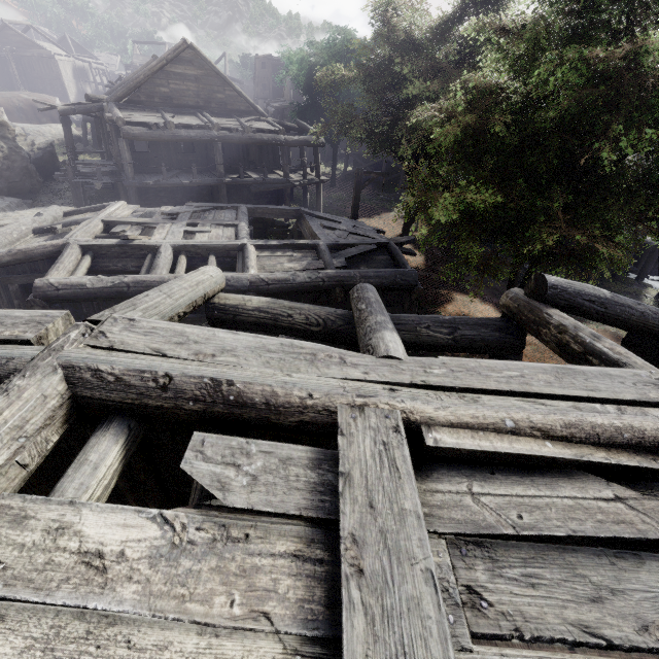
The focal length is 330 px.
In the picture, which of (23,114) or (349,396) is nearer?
(349,396)

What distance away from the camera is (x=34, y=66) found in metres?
45.6

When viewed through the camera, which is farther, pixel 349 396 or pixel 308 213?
pixel 308 213

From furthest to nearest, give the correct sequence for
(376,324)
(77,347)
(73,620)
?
(376,324) > (77,347) > (73,620)

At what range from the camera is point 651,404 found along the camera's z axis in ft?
7.70

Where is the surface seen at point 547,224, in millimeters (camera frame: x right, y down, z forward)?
(4689, -2250, 7094)

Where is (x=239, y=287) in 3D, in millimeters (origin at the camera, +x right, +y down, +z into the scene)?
(-2151, -996, 7867)

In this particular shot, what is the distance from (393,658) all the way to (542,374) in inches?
83.0

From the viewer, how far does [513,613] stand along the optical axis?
4.54ft

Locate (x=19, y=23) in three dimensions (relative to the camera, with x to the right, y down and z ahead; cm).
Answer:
(-4213, -4157, 4472)

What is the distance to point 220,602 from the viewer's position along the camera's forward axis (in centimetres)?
132

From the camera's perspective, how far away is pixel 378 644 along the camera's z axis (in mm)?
1146

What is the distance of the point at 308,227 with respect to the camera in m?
12.2

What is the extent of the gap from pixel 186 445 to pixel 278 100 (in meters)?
50.3

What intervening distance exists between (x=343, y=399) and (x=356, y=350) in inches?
116

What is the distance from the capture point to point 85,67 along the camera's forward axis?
52.2 metres

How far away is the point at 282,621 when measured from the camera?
4.21 ft

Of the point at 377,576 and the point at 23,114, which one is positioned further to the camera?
the point at 23,114

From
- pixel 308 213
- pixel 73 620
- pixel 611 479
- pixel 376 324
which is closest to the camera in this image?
pixel 73 620

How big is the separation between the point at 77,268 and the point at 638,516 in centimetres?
1042

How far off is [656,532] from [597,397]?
0.89 m

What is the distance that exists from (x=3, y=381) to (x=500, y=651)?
9.62 ft

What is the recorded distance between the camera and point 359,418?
1958 mm
